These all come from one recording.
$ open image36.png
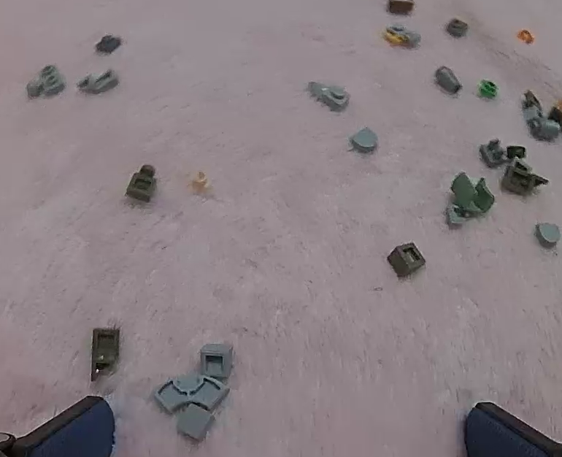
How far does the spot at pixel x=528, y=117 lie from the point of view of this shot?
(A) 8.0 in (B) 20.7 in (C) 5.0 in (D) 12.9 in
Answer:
A
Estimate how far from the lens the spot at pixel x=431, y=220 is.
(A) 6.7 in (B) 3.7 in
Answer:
A
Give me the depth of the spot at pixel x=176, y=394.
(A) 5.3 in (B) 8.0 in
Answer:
A
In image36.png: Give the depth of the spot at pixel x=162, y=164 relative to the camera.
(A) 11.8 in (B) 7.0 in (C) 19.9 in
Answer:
B
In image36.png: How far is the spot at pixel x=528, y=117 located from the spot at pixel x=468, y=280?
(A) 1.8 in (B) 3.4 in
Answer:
B
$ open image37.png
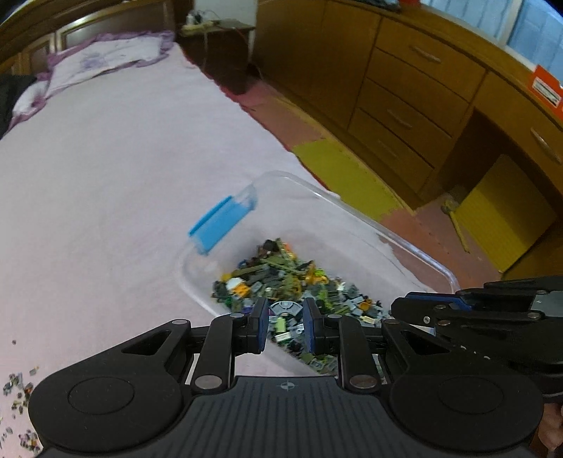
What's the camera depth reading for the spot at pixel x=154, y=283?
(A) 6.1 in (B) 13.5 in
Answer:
B
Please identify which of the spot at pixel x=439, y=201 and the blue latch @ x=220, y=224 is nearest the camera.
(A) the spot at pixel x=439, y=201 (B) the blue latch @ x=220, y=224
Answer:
B
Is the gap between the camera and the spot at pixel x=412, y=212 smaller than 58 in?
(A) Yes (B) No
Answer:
A
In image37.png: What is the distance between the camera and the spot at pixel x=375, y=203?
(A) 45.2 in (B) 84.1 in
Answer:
A
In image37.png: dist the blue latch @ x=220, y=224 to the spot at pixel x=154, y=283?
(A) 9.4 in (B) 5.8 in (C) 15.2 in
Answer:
B
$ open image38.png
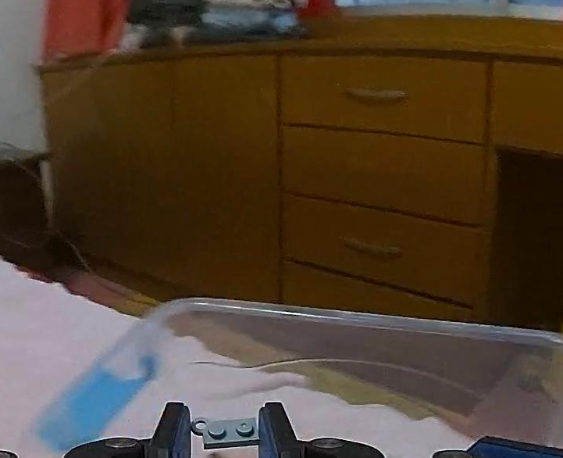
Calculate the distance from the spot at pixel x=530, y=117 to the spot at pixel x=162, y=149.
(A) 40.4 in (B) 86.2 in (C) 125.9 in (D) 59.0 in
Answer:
A
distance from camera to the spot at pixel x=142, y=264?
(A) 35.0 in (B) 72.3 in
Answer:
B
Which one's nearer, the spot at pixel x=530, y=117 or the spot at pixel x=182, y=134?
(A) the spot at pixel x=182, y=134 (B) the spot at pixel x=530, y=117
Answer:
B
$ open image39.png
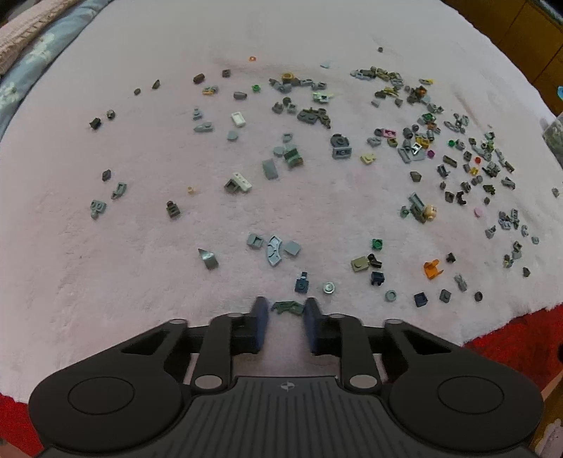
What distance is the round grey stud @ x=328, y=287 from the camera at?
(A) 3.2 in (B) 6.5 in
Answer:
B
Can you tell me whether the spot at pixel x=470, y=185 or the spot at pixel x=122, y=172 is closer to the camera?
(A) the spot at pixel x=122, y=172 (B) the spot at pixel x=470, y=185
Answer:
A
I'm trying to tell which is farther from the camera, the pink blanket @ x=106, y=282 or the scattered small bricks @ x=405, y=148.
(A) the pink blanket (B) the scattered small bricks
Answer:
B
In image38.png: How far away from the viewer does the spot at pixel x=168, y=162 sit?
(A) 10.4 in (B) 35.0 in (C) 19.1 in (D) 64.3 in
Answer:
D
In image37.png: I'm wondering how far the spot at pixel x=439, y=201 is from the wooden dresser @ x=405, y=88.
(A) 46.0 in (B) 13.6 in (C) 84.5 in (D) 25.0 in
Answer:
D
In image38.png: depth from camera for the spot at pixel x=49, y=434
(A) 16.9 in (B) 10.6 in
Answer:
B
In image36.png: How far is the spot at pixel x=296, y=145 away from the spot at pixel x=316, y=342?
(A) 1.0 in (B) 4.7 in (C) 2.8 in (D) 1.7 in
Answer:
C
